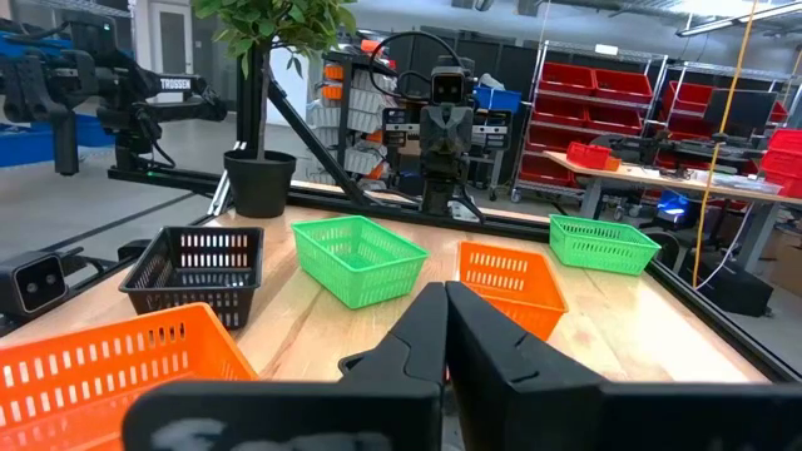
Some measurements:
**Figure out whether the orange basket near column 508, row 276 lies left or right of the hand.**
right

**What's the approach distance from the fingertips to the black basket near column 198, row 264?**
~0.336 m

**In 3D, how far are the fingertips from the green slotted plastic basket near column 374, row 281?**
~0.331 m

**How much lateral travel brings the tool tip in line with the black basket near column 198, row 264?**
left 0.252 m

